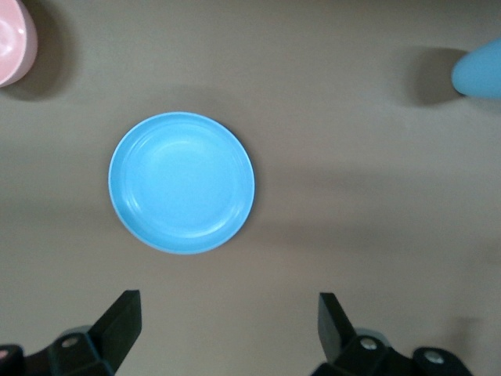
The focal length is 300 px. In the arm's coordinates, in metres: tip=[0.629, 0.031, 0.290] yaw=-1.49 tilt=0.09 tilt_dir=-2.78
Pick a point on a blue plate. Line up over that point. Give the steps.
Blue plate: pixel (182, 175)
Spot straight below the gripper: (238, 193)
Offset right in the picture ≈ -0.079 m
Offset up in the picture ≈ 0.025 m
Picture right, in the arm's axes = (cos(yaw), sin(yaw)) = (cos(-1.49), sin(-1.49)) = (0.081, -0.997)
Picture up, in the arm's axes = (-sin(yaw), cos(yaw)) = (0.997, 0.081)
Move = offset right * picture right + offset up * picture up = -0.079 * (0.081, -0.997) + 0.025 * (0.997, 0.081) = (0.019, 0.081) m
New position = tip + move = (0.629, 0.031) + (0.019, 0.081) = (0.648, 0.112) m
Length of the move = sqrt(0.019^2 + 0.081^2) = 0.083 m
Already lined up (within 0.02 m)? 0.083 >= 0.02, so no
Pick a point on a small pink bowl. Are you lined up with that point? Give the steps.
Small pink bowl: pixel (23, 33)
Spot straight below the gripper: (238, 193)
Offset right in the picture ≈ -0.234 m
Offset up in the picture ≈ 0.199 m
Picture right, in the arm's axes = (cos(yaw), sin(yaw)) = (cos(-1.49), sin(-1.49)) = (0.081, -0.997)
Picture up, in the arm's axes = (-sin(yaw), cos(yaw)) = (0.997, 0.081)
Move = offset right * picture right + offset up * picture up = -0.234 * (0.081, -0.997) + 0.199 * (0.997, 0.081) = (0.179, 0.249) m
New position = tip + move = (0.629, 0.031) + (0.179, 0.249) = (0.808, 0.280) m
Length of the move = sqrt(0.179^2 + 0.249^2) = 0.307 m
Lined up (within 0.02 m)? 0.307 >= 0.02, so no
